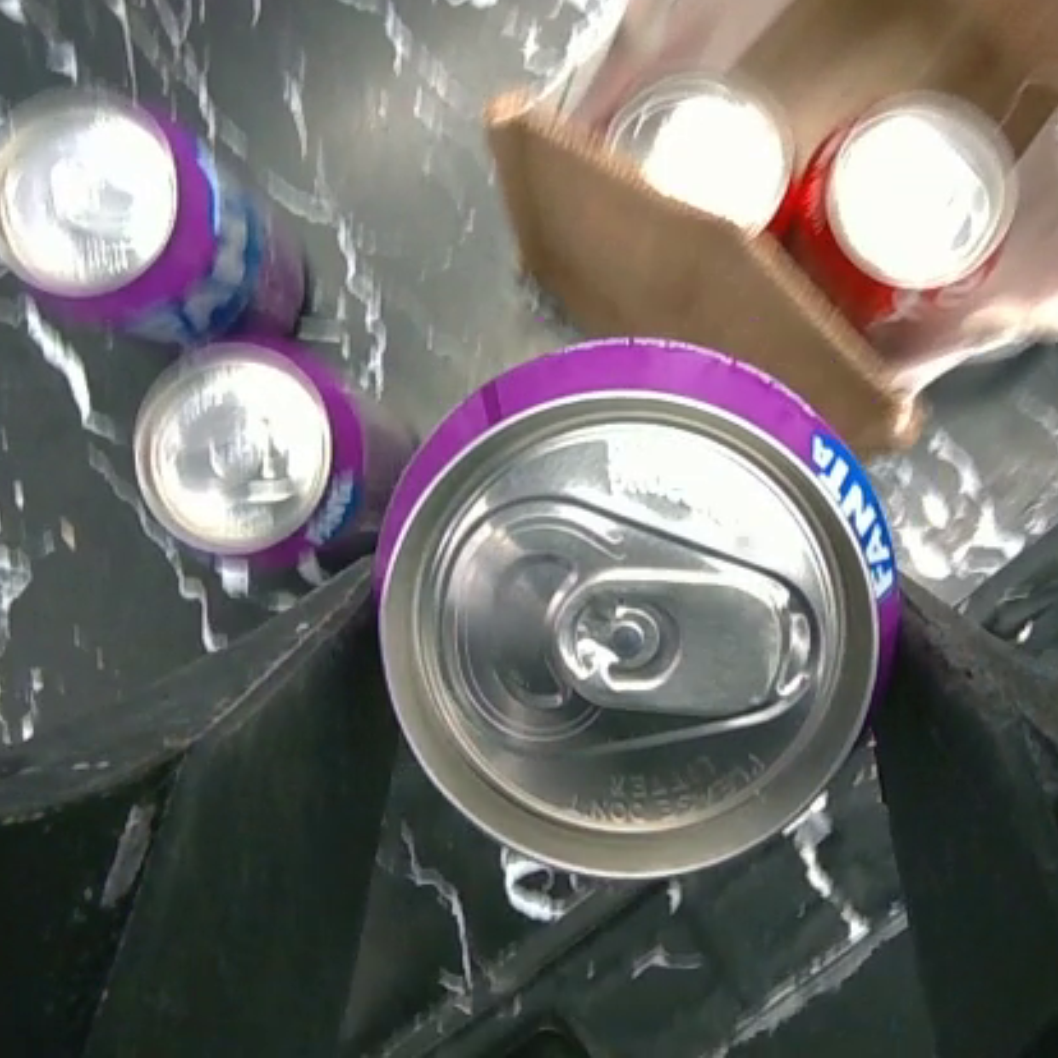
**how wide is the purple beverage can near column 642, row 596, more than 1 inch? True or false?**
true

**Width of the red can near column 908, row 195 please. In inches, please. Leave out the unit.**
2.7

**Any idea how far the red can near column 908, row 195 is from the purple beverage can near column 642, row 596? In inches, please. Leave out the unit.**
8.5

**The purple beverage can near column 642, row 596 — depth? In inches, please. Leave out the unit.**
4.4

